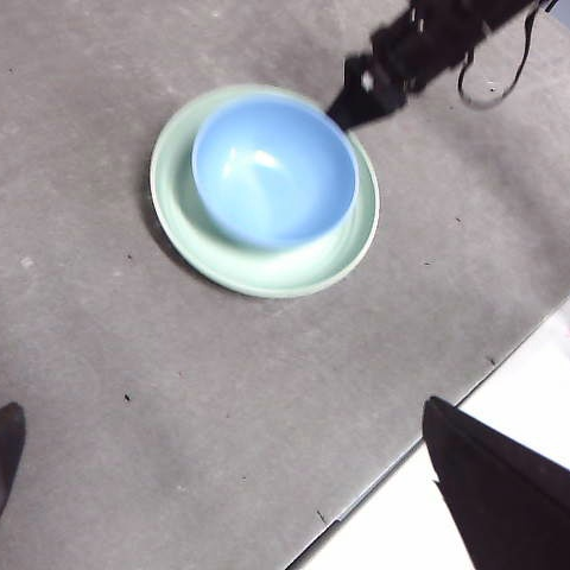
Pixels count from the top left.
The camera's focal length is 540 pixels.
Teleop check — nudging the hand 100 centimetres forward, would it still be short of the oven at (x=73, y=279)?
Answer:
I can't spot any oven.
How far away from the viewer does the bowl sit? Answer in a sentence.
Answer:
Relative to the camera, the bowl sits at a depth of 51.5 centimetres.
